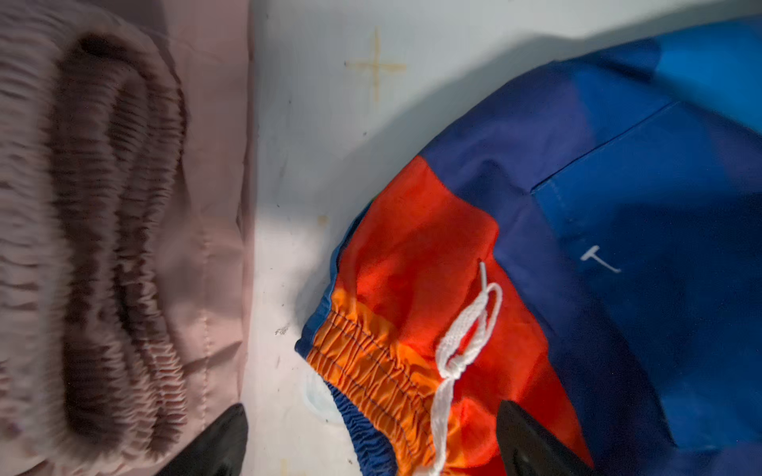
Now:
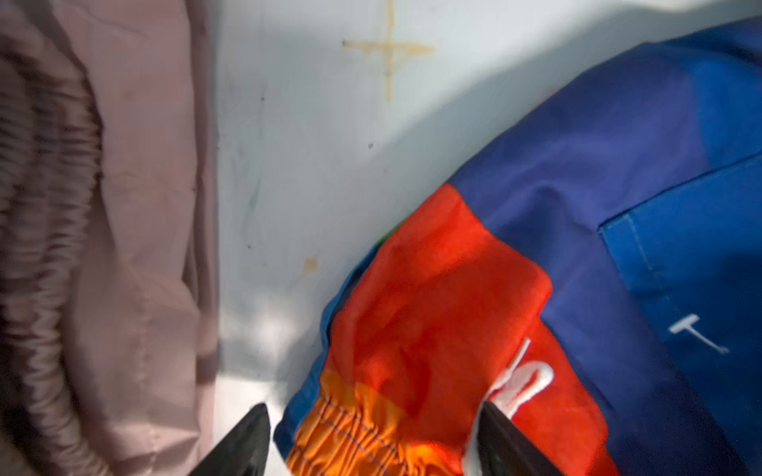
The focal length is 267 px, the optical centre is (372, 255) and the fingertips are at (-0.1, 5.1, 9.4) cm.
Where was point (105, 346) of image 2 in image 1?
[180, 271]
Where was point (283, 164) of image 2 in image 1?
[303, 146]
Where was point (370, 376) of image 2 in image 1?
[367, 300]
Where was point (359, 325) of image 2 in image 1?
[360, 255]
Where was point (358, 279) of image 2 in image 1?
[357, 224]
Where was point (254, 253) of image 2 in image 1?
[281, 211]
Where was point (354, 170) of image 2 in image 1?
[352, 151]
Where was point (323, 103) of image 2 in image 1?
[331, 104]
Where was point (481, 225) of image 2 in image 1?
[444, 186]
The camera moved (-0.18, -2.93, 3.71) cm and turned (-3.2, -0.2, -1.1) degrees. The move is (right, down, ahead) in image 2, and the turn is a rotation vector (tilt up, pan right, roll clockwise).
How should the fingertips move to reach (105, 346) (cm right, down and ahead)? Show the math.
Same point in image 1: (180, 271)
Lens distortion: small
Corrected for the turn = (180, 271) rotated by (3.2, 0.2, 1.1) degrees = (182, 252)
Disparity in y = 252 − 346 = -94 px
Pixels from centre = 252 − 255 = -3 px
Depth = (focal length × move down − pixels from centre × move ahead) ÷ disparity = (267 × (-2.93) − (-3) × 3.71) ÷ (-94) = (-782.31 − (-11.13)) ÷ (-94) = -771.18 ÷ (-94) = 8.2 cm
Right of the camera ≈ -8.2 cm
Down from the camera ≈ 2.6 cm
From the fingertips = (right, down, depth) − fingertips = (-8.2, 2.6, 8.2) − (-0.1, 5.1, 9.4) = (-8.1, -2.5, -1.2) cm
Between the fingers? no
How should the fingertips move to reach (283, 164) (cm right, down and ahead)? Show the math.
Same point in image 1: (303, 146)
Lens distortion: small, but non-square pixels can throw off triangulation
Estimated depth ≈ 9.4 cm
Right of the camera ≈ -3.1 cm
Down from the camera ≈ -3.0 cm
From the fingertips = (right, down, depth) − fingertips = (-3.1, -3.0, 9.4) − (-0.1, 5.1, 9.4) = (-3.0, -8.1, 0.0) cm
Between the fingers? no
